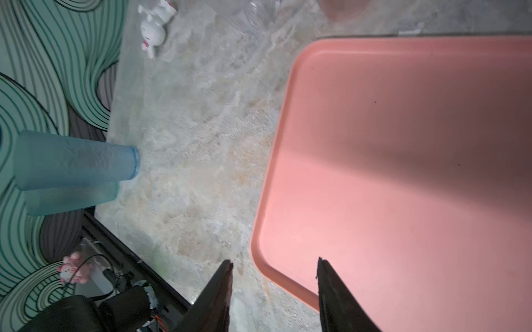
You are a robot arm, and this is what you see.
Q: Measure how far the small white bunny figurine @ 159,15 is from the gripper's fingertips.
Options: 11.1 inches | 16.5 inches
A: 16.5 inches
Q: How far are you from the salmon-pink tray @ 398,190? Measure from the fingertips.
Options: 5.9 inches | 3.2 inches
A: 5.9 inches
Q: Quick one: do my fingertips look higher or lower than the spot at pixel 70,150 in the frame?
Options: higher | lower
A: lower
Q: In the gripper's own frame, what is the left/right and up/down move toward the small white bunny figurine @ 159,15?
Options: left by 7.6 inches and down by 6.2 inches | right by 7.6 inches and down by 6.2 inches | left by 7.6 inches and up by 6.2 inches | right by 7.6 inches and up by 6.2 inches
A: left by 7.6 inches and up by 6.2 inches
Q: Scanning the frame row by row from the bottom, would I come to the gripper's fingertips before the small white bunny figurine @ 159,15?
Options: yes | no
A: yes
